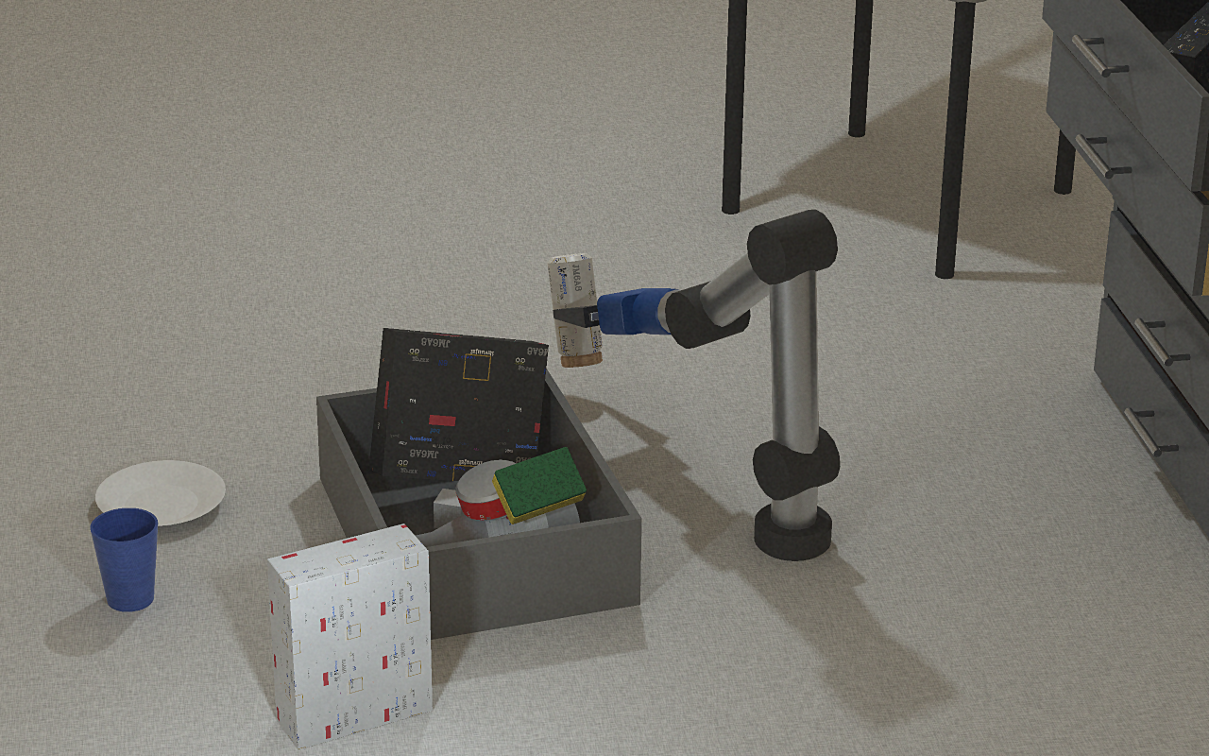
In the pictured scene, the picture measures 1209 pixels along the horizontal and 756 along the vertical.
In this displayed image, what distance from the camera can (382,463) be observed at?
3.322m

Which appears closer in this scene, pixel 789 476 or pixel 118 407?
pixel 789 476

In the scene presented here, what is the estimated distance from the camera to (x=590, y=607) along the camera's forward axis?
3.177 meters

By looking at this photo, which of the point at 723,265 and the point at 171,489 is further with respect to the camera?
the point at 723,265

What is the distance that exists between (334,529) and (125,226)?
96.8cm

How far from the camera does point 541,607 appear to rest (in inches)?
124.22

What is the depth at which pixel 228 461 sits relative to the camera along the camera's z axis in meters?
3.488

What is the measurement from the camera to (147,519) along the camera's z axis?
10.421 feet

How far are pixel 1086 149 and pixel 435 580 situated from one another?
93.9 cm

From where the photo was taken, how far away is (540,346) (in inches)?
132.87

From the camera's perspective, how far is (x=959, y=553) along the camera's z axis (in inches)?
130.20

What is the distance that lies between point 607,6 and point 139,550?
2.128 metres

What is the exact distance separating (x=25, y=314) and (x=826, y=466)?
126.6cm

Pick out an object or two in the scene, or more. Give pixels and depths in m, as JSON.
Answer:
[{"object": "plate", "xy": [163, 490], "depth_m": 3.413}, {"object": "jar", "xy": [571, 295], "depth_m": 3.565}]

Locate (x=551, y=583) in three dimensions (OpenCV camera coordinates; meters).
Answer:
(-0.062, 0.240, 3.144)

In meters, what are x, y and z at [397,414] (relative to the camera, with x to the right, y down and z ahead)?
(-0.256, 0.045, 3.318)

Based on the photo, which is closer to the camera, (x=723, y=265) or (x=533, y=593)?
(x=533, y=593)

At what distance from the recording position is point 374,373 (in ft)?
12.152
